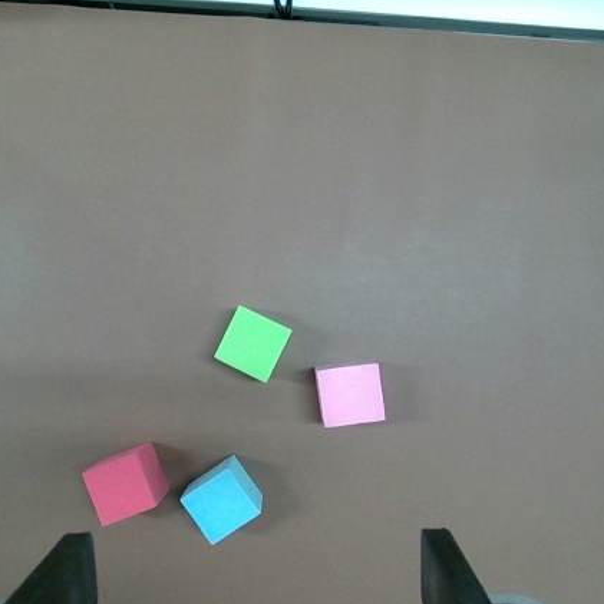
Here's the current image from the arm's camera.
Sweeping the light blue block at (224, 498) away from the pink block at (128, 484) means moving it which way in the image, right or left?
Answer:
Right
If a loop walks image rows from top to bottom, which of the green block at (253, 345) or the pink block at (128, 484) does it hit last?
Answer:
The pink block
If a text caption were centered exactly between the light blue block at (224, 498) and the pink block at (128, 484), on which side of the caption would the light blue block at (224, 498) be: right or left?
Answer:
Right
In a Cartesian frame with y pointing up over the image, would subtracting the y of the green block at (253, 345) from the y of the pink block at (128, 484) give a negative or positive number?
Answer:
Negative
